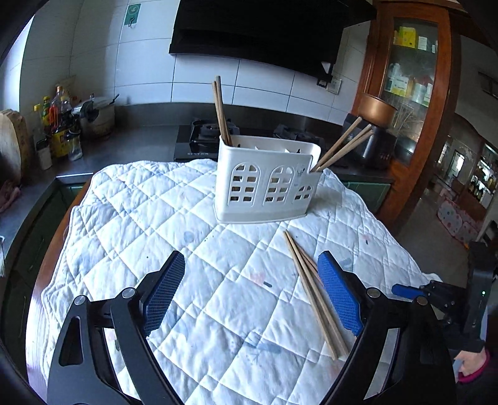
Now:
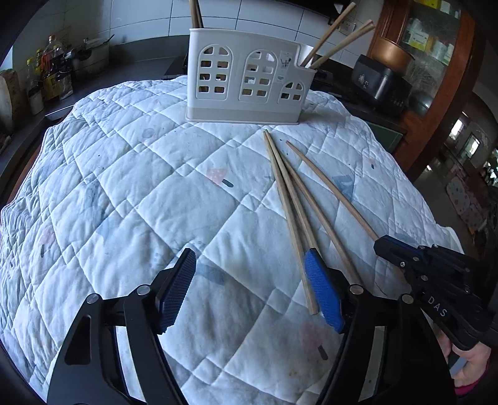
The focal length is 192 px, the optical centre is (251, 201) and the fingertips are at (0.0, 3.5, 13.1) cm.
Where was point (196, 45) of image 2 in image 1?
[230, 162]
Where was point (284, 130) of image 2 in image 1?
[297, 225]
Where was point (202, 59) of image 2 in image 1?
[234, 174]
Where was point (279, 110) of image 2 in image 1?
[292, 208]
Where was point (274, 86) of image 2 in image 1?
[290, 192]
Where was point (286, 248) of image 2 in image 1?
[313, 324]
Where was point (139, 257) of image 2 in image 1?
[220, 346]
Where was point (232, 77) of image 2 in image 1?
[258, 189]
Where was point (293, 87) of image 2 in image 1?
[304, 190]
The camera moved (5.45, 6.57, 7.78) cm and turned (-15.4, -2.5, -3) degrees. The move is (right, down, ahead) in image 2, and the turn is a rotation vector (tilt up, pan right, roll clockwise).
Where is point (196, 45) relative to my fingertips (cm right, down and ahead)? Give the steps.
Match in image 1: (230, 162)
Lens distortion: too large to triangulate
Depth: about 17.2 cm
Right of the camera: about -6.8 cm
Down from the camera: about -19.4 cm
From the fingertips = (right, down, depth) - fingertips = (-6.8, -19.4, 17.2) - (0.0, 3.5, 13.1) = (-6.8, -22.9, 4.1) cm
Between the fingers? no
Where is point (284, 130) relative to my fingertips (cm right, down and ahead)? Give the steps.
Match in image 1: (297, 225)
Lens distortion: too large to triangulate
Depth: about 28.8 cm
Right of the camera: about 5.2 cm
Down from the camera: about -11.2 cm
From the fingertips = (right, down, depth) - fingertips = (5.2, -11.2, 28.8) - (0.0, 3.5, 13.1) = (5.2, -14.7, 15.7) cm
Between the fingers? no
